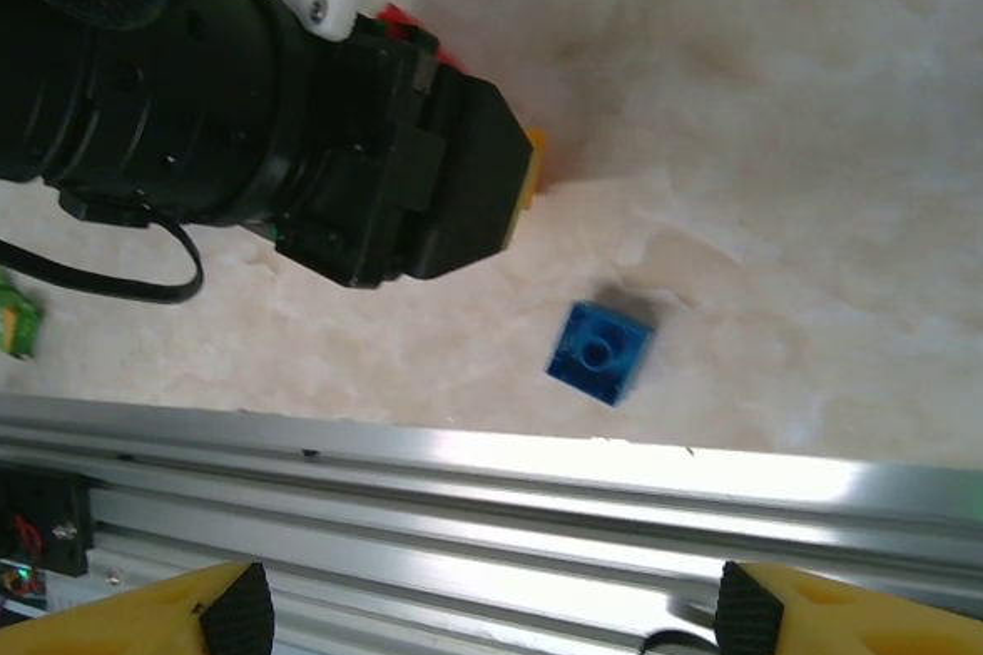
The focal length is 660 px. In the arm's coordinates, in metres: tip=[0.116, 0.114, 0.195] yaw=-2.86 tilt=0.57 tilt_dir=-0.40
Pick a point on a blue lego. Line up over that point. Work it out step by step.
Blue lego: pixel (601, 350)
Going straight down, the gripper lands at: (703, 392)
Offset right in the image ~ -0.037 m
Offset up in the image ~ 0.017 m
Image right, in the arm's axes = (cos(yaw), sin(yaw)) = (cos(-2.86), sin(-2.86)) = (-0.961, -0.278)
Image up, in the arm's axes = (-sin(yaw), cos(yaw)) = (0.278, -0.961)
Move = offset right * image right + offset up * image up = -0.037 * (-0.961, -0.278) + 0.017 * (0.278, -0.961) = (0.040, -0.006) m
Goal = tip + move = (0.116, 0.114) + (0.040, -0.006) = (0.156, 0.108) m
Distance to move = sqrt(0.040**2 + (-0.006)**2) = 0.040 m
Lined up before the move (within 0.02 m)? 0.040 >= 0.02, so no
